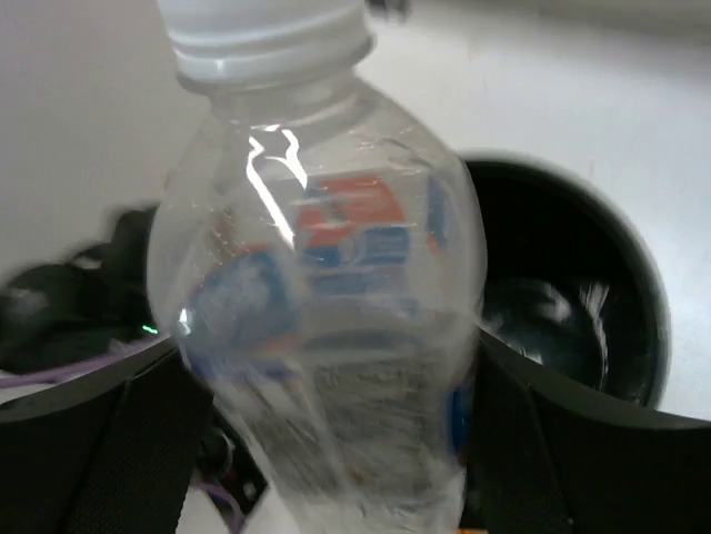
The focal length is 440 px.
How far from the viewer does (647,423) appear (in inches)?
2.47

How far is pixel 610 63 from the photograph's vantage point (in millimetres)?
539

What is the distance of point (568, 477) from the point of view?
69mm

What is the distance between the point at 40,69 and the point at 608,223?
2.157 ft

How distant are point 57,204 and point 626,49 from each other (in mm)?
803

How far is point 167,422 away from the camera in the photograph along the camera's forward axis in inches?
4.17

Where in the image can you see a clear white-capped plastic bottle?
(322,278)

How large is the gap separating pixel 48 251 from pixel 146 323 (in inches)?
16.95

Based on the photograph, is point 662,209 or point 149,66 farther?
point 149,66

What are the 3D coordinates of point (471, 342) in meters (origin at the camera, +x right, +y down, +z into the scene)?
(0.034, 0.020, 0.126)

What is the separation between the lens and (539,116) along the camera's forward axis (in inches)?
22.32

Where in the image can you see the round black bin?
(594, 306)

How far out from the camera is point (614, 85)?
20.85 inches

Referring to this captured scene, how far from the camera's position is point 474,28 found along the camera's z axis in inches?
25.48

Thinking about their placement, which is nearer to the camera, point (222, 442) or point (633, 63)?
point (633, 63)

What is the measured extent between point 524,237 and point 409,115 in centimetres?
38.8

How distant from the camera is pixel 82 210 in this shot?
0.667 m

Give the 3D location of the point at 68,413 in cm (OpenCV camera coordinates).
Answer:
(-4.6, 2.2, 6.9)

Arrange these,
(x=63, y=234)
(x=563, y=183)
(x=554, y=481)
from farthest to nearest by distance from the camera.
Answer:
(x=63, y=234), (x=563, y=183), (x=554, y=481)
